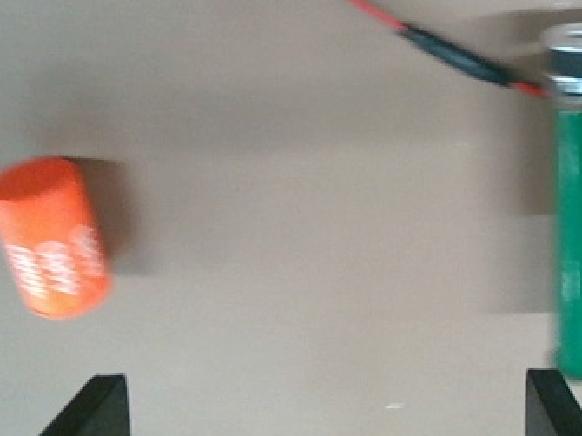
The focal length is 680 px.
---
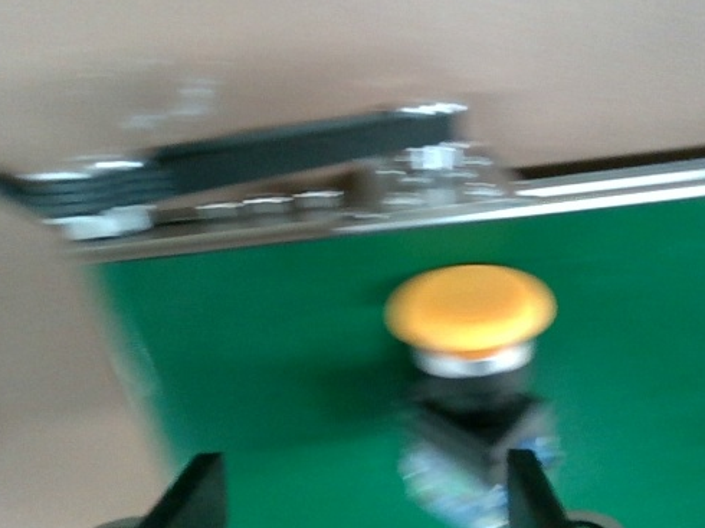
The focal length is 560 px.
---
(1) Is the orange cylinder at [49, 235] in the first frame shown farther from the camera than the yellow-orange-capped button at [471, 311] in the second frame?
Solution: yes
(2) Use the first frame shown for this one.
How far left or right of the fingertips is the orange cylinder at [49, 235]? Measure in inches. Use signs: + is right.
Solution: -6.4
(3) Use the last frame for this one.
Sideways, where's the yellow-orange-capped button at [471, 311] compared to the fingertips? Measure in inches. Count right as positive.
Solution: 1.2
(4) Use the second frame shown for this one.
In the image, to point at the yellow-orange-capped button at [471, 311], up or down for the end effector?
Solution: up
